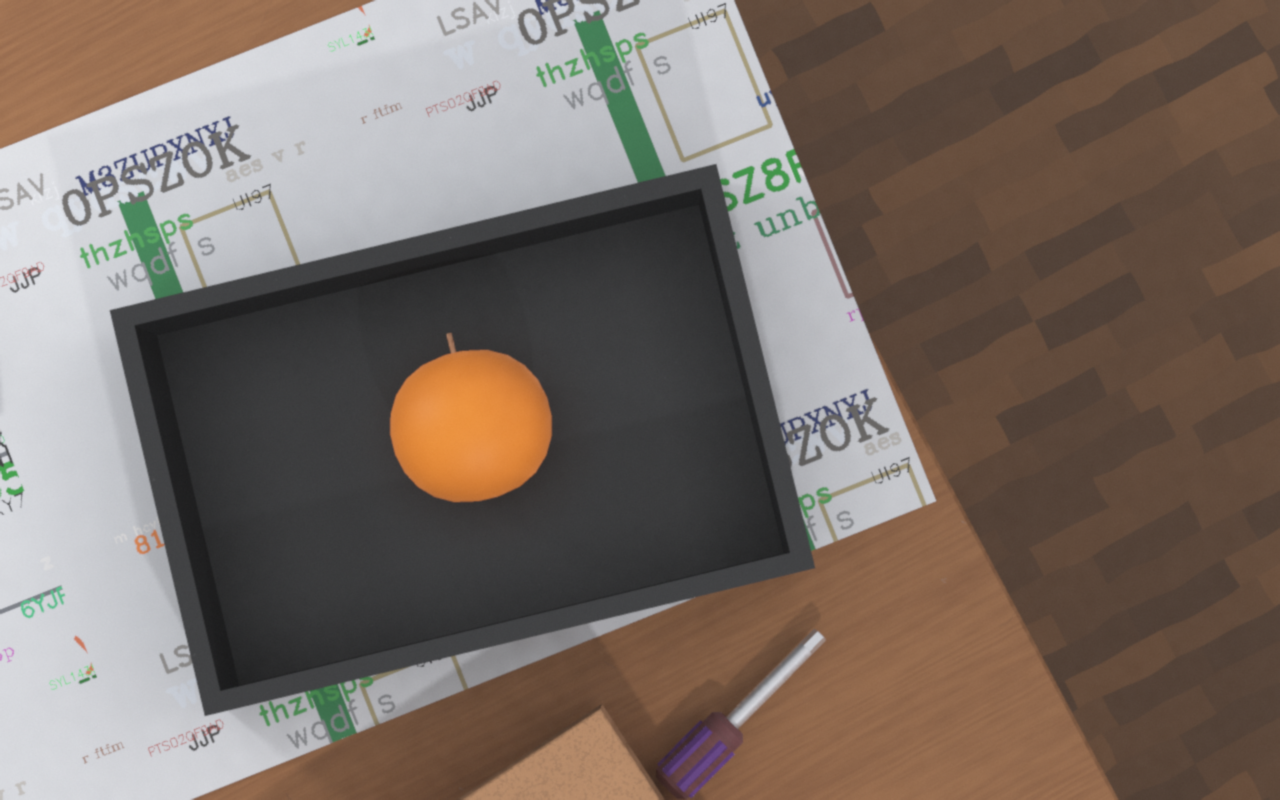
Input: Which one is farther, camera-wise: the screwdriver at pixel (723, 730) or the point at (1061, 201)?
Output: The point at (1061, 201), I'd say.
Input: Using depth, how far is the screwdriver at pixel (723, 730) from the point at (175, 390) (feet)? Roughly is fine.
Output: They're about 1 foot apart.
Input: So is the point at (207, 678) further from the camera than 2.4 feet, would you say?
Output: yes
